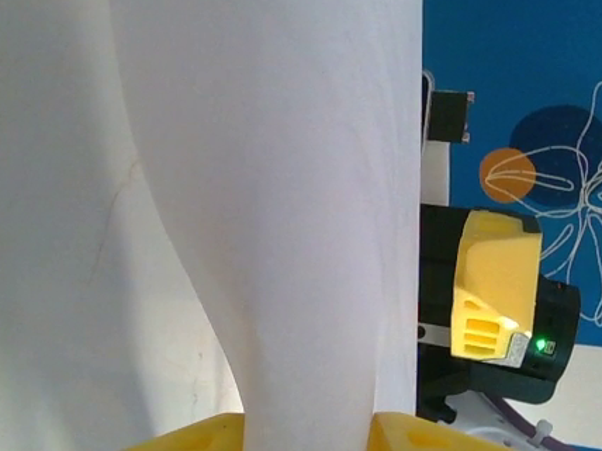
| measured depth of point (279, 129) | 10.0 centimetres. |
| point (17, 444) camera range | 30.9 centimetres. |
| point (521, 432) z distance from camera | 33.4 centimetres. |
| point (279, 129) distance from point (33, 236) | 26.0 centimetres. |
